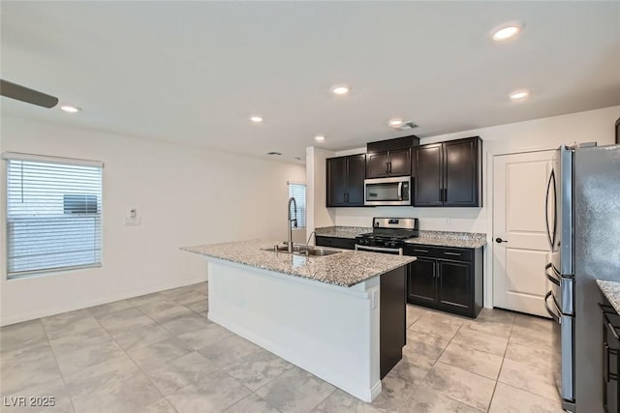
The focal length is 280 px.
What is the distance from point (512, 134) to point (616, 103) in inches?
35.3

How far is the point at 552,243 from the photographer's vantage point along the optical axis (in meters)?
2.25

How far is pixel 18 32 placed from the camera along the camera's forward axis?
5.49ft

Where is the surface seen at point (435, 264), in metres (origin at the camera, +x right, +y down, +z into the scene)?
(1.60, 0.74, 3.58)

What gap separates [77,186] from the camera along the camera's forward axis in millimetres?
3779

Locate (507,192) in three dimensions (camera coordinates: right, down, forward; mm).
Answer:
(2515, -173, 3592)

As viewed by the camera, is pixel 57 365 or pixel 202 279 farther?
pixel 202 279

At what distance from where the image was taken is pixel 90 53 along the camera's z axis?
1903 mm

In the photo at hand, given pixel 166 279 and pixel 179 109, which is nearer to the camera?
pixel 179 109

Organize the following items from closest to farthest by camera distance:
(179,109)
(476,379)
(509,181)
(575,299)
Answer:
1. (575,299)
2. (476,379)
3. (179,109)
4. (509,181)

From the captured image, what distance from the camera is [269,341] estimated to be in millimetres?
2693

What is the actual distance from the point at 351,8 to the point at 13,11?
5.85 ft

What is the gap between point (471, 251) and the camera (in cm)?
333

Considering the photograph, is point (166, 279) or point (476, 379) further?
point (166, 279)

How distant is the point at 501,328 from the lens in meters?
3.13

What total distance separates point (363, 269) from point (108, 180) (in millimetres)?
3886

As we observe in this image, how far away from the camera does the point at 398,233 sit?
4.39 meters

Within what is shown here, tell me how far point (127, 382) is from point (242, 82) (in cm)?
256

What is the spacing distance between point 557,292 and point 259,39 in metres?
2.66

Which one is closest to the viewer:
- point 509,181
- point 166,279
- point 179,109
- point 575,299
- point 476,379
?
point 575,299

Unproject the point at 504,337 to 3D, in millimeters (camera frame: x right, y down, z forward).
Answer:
(2016, 1357, 2922)

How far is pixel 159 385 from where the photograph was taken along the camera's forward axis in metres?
2.16

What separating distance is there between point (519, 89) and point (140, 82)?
3.25 m
